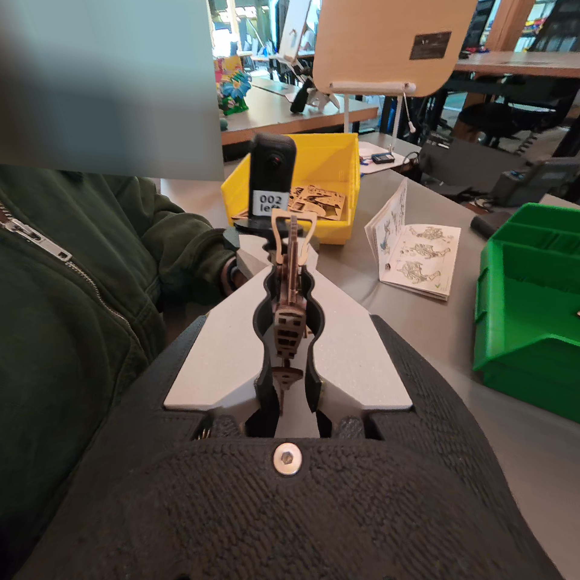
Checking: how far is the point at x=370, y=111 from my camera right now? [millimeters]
Roughly 821 millimeters.
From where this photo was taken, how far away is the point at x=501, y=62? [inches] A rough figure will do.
56 inches.
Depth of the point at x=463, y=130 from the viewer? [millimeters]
2224 millimeters or so.
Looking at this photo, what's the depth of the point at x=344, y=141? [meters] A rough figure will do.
About 0.54 meters.
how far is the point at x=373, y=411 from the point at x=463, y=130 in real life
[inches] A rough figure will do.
Looks like 120 inches.
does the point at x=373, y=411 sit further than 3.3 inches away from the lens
No.
